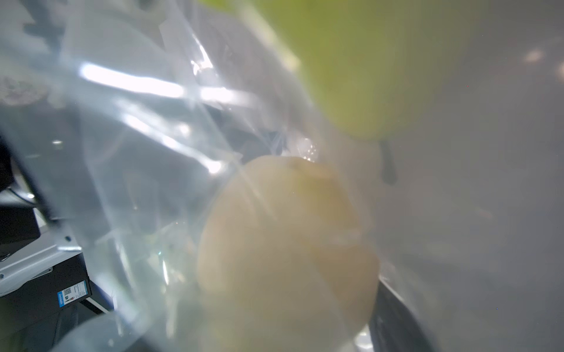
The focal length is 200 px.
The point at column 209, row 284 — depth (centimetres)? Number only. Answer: 8.5
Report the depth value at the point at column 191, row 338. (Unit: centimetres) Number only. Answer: 8.1
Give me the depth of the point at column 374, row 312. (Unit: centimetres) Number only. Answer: 8.3
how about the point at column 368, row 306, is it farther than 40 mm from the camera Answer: Yes
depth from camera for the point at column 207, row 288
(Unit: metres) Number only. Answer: 0.091
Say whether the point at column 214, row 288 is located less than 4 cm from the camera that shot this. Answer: No
